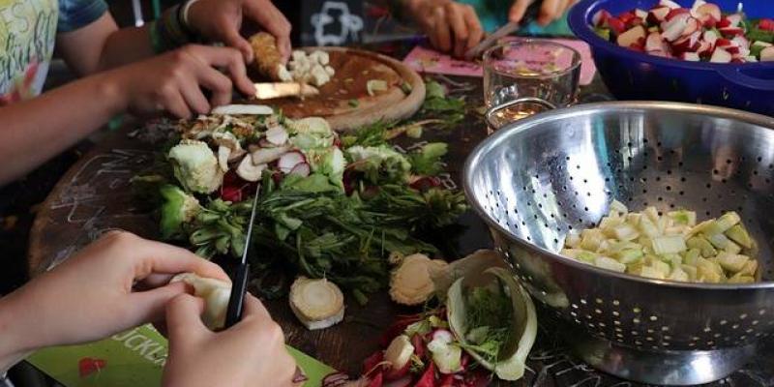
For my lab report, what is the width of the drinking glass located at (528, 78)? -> Something like 9.3 cm.
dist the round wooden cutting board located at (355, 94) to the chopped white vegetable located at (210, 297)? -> Around 47.5 cm, point to point.
